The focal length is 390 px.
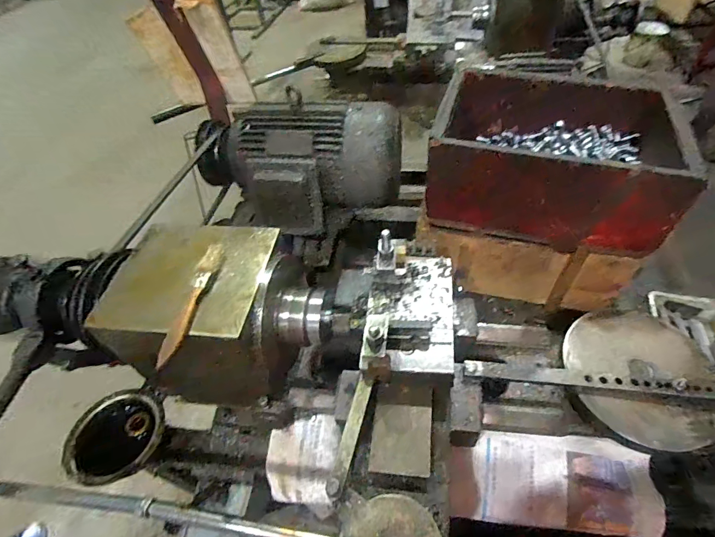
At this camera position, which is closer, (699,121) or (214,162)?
(214,162)

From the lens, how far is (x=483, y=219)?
61.2cm

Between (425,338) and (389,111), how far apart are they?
442mm

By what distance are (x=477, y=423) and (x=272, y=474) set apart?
334 millimetres

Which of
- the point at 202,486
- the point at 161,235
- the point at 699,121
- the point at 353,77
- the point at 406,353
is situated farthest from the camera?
the point at 699,121

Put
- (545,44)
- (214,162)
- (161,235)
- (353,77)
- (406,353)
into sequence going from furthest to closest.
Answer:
(353,77) → (545,44) → (214,162) → (161,235) → (406,353)

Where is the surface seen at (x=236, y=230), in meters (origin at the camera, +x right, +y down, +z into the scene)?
(-0.150, -0.047, 0.496)

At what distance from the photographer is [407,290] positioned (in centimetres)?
53.9

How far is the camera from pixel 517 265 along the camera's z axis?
659 millimetres

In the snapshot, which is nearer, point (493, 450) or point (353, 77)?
point (493, 450)

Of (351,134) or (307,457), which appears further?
(351,134)

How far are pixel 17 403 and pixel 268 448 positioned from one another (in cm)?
31.6

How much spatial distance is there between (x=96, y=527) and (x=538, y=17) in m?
1.901

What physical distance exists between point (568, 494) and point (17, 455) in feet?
2.305

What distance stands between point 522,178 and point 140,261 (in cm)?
52.0

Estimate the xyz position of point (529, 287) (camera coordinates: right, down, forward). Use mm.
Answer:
(315, 34, 696)

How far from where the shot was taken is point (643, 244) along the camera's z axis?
1.798ft

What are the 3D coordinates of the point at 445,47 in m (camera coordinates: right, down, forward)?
(0.261, -0.648, 1.126)

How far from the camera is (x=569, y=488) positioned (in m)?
0.518

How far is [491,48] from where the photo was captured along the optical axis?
113.1 cm

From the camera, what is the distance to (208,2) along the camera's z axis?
73.4cm

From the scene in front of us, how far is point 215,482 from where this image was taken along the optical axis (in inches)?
25.30

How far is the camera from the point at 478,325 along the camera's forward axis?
1.874ft
